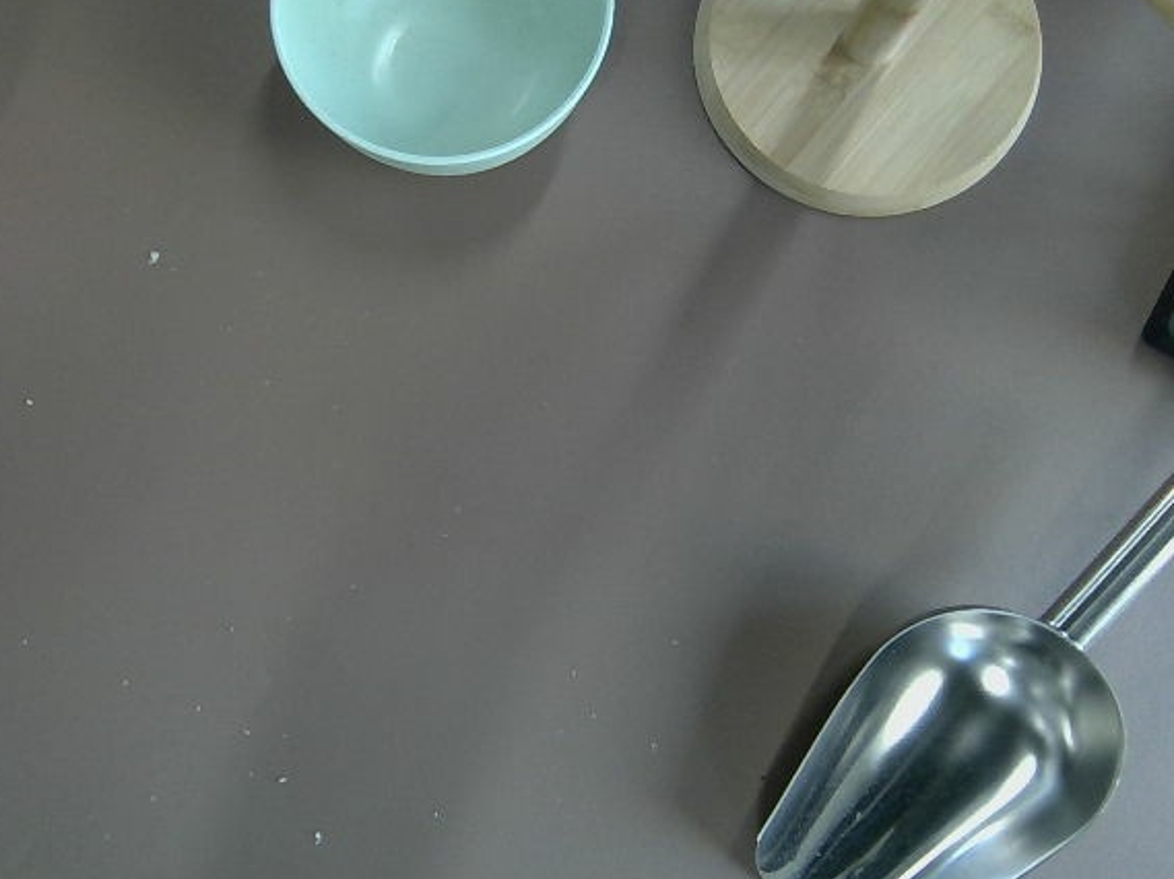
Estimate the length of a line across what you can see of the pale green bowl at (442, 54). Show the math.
Real size ~ 12.5 cm
Opposite edges: (279, 56), (603, 56)
Apparent size = 603 - 279 = 324 px
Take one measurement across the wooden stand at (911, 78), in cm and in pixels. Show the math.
Real size ~ 14.7 cm
Opposite edges: (698, 78), (1038, 78)
Apparent size = 1038 - 698 = 340 px
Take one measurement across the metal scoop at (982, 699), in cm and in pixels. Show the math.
Real size ~ 9.6 cm
Opposite edges: (927, 619), (1074, 833)
Apparent size = sqrt((1074 - 927)**2 + (833 - 619)**2) = 260 px
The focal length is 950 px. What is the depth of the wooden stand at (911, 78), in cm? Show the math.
Depth = focal length * real size / apparent size = 950 * 14.7 / 340 = 41.1 cm
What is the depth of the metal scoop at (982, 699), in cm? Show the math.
Depth = focal length * real size / apparent size = 950 * 9.6 / 260 = 35.1 cm
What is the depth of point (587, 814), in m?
0.39
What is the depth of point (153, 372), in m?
0.41
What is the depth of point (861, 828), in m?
0.38
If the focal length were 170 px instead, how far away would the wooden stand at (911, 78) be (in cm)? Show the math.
Depth = focal length * real size / apparent size = 170 * 14.7 / 340 = 7.3 cm
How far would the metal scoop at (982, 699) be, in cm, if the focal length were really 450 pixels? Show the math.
Depth = focal length * real size / apparent size = 450 * 9.6 / 260 = 16.6 cm
